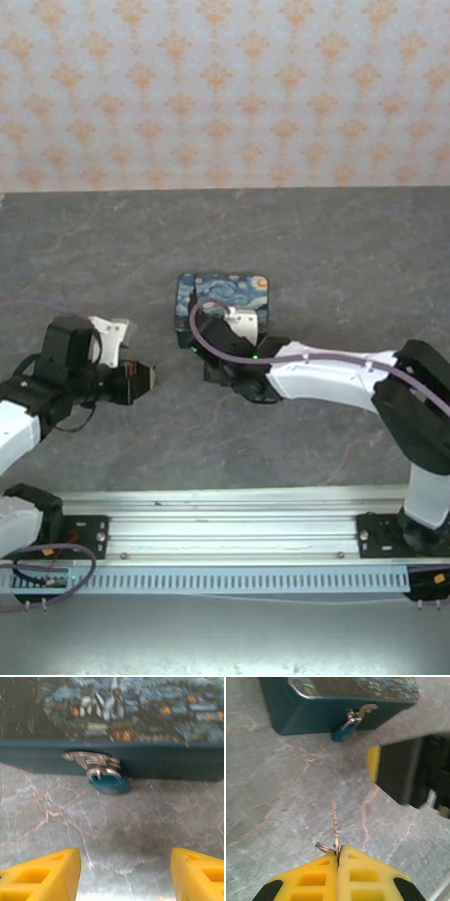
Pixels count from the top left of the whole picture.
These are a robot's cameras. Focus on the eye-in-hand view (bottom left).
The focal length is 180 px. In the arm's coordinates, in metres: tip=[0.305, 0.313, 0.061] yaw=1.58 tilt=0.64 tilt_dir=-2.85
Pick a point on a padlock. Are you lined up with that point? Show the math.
Padlock: pixel (109, 783)
Going straight down, the gripper lands at: (137, 844)
Error right in the image: about -0.014 m
Error up in the image: about 0.041 m
Image right, in the arm's axes = (cos(yaw), sin(yaw)) = (cos(1.58), sin(1.58)) = (-0.009, 1.000)
Image up, in the arm's axes = (-sin(yaw), cos(yaw)) = (-1.000, -0.009)
Move = error right * image right + error up * image up = -0.014 * (-0.009, 1.000) + 0.041 * (-1.000, -0.009) = (-0.041, -0.014) m
Target = tip + move = (0.305, 0.313) + (-0.041, -0.014) = (0.264, 0.299) m
Distance to move = sqrt((-0.041)^2 + (-0.014)^2) = 0.043 m
Lined up (within 0.02 m)? 0.043 >= 0.02, so no
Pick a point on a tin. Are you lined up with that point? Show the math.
Tin: pixel (170, 710)
Going straight down, the gripper lands at: (137, 844)
Error right in the image: about 0.024 m
Error up in the image: about 0.059 m
Image right, in the arm's axes = (cos(yaw), sin(yaw)) = (cos(1.58), sin(1.58)) = (-0.009, 1.000)
Image up, in the arm's axes = (-sin(yaw), cos(yaw)) = (-1.000, -0.009)
Move = error right * image right + error up * image up = 0.024 * (-0.009, 1.000) + 0.059 * (-1.000, -0.009) = (-0.059, 0.023) m
Target = tip + move = (0.305, 0.313) + (-0.059, 0.023) = (0.246, 0.336) m
Distance to move = sqrt((-0.059)^2 + 0.023^2) = 0.063 m
Lined up (within 0.02 m)? 0.063 >= 0.02, so no
